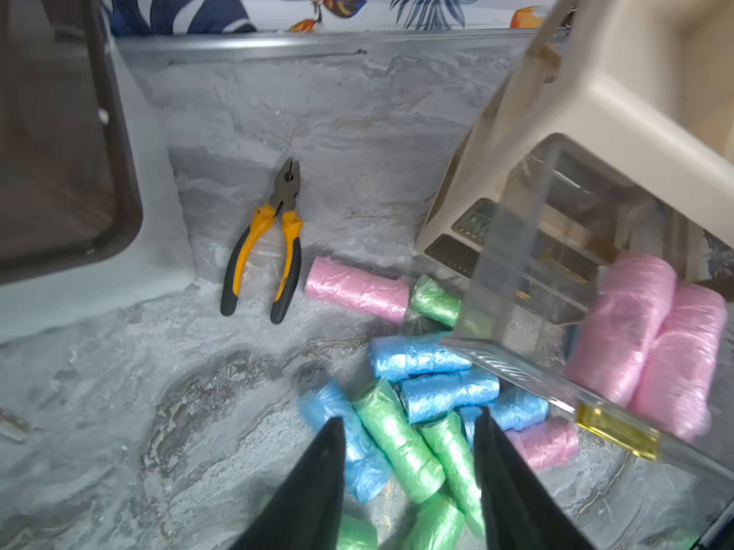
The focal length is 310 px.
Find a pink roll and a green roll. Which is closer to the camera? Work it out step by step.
Pink roll: pixel (622, 321), depth ≈ 18.9 cm
Green roll: pixel (417, 468), depth ≈ 27.8 cm
Depths: 18.9 < 27.8
Closer to the camera: pink roll
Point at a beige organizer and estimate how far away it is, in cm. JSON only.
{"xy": [708, 94], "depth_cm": 18.3}
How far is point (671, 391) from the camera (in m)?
0.184
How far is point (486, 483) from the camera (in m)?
0.086
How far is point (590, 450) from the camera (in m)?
0.372
